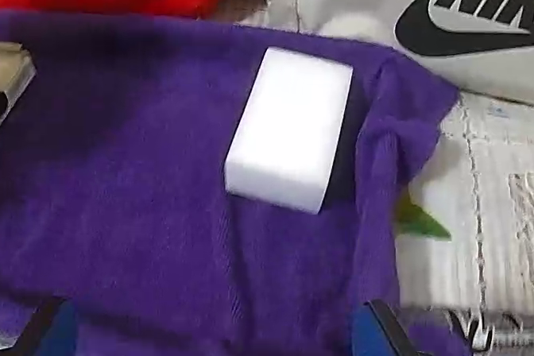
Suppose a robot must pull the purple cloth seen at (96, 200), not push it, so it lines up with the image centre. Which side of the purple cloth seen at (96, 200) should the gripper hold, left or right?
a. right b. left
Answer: a
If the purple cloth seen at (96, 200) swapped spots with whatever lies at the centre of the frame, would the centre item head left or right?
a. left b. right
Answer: a
